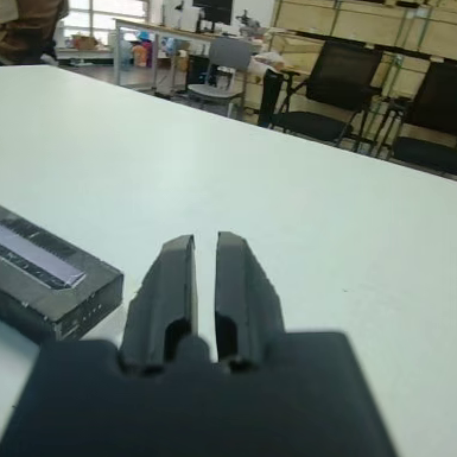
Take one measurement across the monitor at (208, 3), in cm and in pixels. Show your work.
Physical size ~ 41.9 cm
Opposite edges: (194, 2), (233, 7)
Size in pixels = sqrt((233 - 194)**2 + (7 - 2)**2) = 39 px
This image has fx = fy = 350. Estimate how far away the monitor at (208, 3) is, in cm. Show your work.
Depth = focal length * physical size / size in pixels = 350 * 41.9 / 39 = 376.0 cm
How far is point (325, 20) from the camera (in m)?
2.653
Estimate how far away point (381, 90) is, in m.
2.419
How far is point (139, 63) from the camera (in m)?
4.813
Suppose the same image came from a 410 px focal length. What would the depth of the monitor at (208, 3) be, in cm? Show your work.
Depth = focal length * physical size / size in pixels = 410 * 41.9 / 39 = 440.5 cm
